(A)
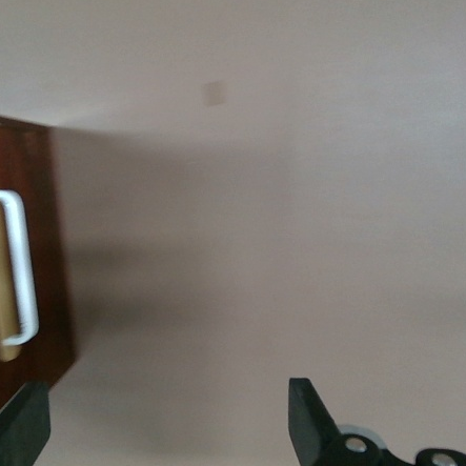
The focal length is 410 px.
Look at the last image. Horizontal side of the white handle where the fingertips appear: right
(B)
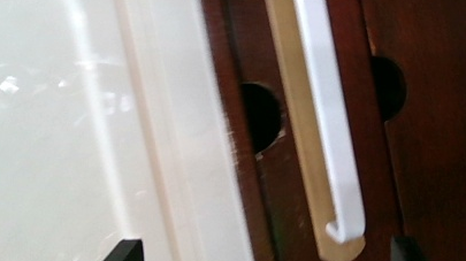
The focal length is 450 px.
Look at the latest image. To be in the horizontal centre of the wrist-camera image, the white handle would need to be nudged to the left.
